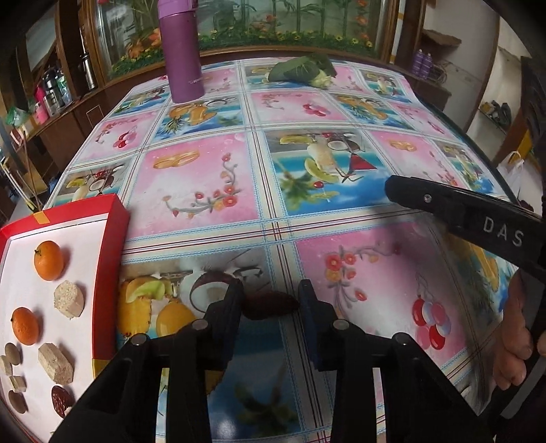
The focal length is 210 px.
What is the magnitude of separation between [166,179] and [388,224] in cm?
21.1

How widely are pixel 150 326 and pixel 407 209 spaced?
0.234m

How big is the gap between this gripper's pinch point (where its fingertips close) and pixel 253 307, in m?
0.020

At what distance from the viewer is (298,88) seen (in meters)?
0.336

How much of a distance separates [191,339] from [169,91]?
0.484m

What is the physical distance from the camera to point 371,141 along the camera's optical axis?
231mm

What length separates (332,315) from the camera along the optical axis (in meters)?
0.088

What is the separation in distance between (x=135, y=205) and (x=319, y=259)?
0.557ft

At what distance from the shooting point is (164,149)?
21.7 cm

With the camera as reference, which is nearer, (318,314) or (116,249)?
(318,314)

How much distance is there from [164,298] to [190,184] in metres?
0.106

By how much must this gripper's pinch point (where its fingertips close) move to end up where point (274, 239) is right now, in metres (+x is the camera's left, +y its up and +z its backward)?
(-0.003, 0.028, -0.021)

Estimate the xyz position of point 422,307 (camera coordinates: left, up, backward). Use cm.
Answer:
(-11.3, -5.7, -11.9)

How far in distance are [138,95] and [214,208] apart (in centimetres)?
44.6

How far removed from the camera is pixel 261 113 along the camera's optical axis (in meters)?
0.261

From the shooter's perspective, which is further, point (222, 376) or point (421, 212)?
point (421, 212)

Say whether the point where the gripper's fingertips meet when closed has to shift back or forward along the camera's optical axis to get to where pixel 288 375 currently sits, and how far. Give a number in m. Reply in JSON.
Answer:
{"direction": "back", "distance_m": 0.030}

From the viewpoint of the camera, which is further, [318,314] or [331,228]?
[331,228]

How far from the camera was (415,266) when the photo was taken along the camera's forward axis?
138 mm

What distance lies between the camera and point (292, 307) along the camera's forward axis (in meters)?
0.121

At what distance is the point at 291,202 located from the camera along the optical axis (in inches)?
6.75

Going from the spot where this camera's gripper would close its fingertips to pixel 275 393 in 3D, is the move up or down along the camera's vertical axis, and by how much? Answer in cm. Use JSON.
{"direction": "down", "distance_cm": 5.8}

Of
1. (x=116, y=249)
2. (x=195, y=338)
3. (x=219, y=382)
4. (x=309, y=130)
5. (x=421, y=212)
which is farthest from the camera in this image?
(x=309, y=130)

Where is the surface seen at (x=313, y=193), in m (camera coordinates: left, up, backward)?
(-0.037, 0.033, -0.178)

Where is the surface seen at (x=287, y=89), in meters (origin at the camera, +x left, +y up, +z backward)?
(-0.032, 0.265, -0.329)

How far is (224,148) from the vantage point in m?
0.213

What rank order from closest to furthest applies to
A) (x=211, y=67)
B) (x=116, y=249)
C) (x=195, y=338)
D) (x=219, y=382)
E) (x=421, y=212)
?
(x=195, y=338) < (x=219, y=382) < (x=116, y=249) < (x=421, y=212) < (x=211, y=67)
